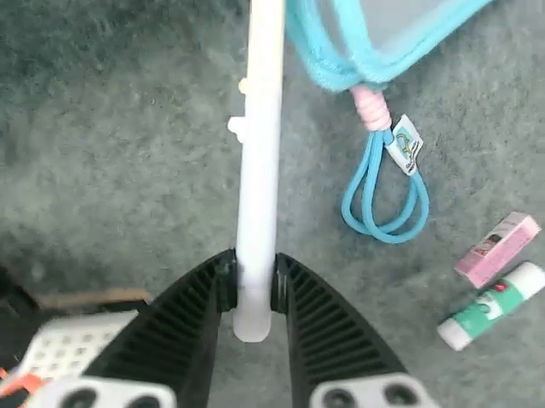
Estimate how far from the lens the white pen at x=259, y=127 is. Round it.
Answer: 13 cm
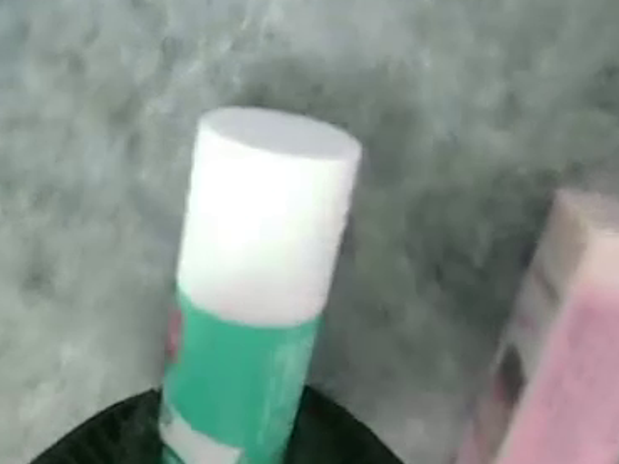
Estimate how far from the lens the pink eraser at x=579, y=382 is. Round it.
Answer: 10 cm
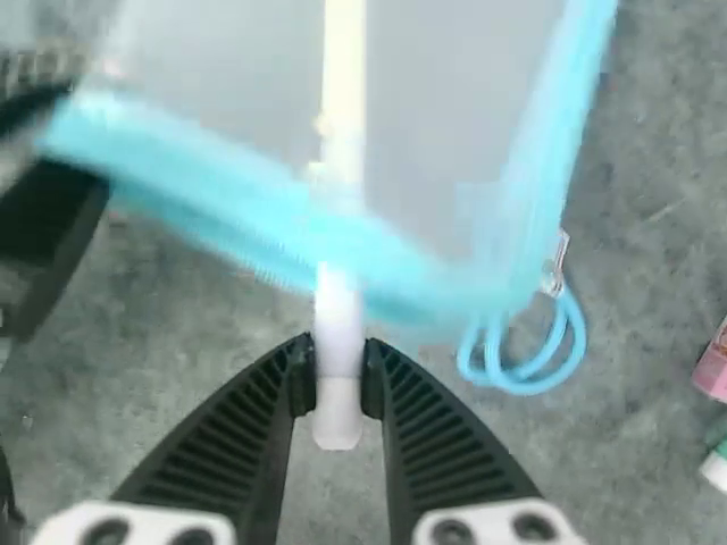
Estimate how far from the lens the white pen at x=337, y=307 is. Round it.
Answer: 14 cm
